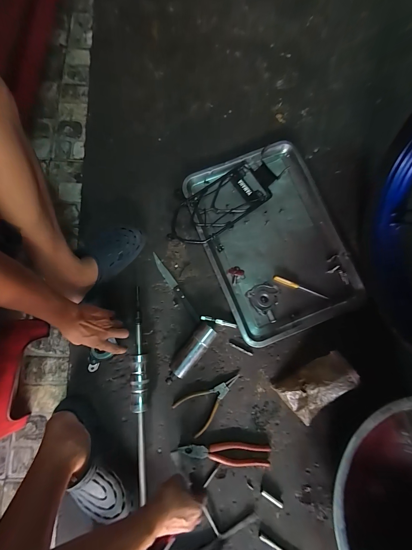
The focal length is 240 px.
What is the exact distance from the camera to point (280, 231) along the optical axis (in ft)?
2.131

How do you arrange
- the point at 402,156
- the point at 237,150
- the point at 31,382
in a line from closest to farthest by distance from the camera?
the point at 402,156 → the point at 31,382 → the point at 237,150

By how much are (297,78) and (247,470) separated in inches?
43.42

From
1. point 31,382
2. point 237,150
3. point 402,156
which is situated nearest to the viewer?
point 402,156

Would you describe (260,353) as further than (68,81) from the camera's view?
No

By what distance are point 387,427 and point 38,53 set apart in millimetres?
1433

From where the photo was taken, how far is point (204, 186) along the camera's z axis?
67.4 centimetres

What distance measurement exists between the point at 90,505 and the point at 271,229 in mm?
743

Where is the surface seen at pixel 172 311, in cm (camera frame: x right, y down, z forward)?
(-8.6, 9.4, 61.2)

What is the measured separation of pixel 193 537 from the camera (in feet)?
1.704

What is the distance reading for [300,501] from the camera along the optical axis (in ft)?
1.750

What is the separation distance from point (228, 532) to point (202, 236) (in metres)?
0.675

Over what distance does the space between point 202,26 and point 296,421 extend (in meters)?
1.169

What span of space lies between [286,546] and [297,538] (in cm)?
2.9

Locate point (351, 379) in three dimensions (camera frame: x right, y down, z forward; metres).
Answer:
(0.300, 0.216, 0.491)

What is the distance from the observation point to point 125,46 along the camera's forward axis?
793 millimetres

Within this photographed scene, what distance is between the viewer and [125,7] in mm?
804

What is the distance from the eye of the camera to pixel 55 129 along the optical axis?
0.719 meters

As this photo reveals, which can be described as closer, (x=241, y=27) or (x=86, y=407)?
(x=86, y=407)

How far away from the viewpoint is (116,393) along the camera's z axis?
1.883 feet

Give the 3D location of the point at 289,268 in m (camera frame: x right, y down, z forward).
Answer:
(0.224, -0.016, 0.638)

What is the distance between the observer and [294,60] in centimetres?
76.7

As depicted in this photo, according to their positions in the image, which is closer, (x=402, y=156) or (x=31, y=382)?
(x=402, y=156)
